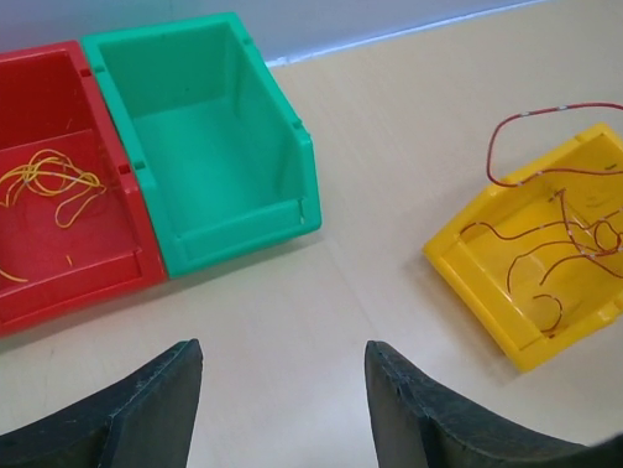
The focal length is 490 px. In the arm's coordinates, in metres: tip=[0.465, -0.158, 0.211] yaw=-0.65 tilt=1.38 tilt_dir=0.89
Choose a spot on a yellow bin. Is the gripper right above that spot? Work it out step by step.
Yellow bin: pixel (493, 284)
Spot straight below the gripper: (256, 458)
Gap right in the image ≈ 0.167 m
Gap up in the image ≈ 0.117 m
Image right, in the arm's axes = (cos(yaw), sin(yaw)) = (cos(-0.65), sin(-0.65)) = (0.796, -0.605)
Image up, in the arm's axes = (-sin(yaw), cos(yaw)) = (0.605, 0.796)
Move = gap right × image right + gap up × image up = 0.167 × (0.796, -0.605) + 0.117 × (0.605, 0.796) = (0.204, -0.008) m
New position = tip + move = (0.465, -0.158) + (0.204, -0.008) = (0.669, -0.166) m
Length of the move = √(0.204² + (-0.008)²) = 0.204 m
Lined up (within 0.02 m)? 0.204 ≥ 0.02, so no
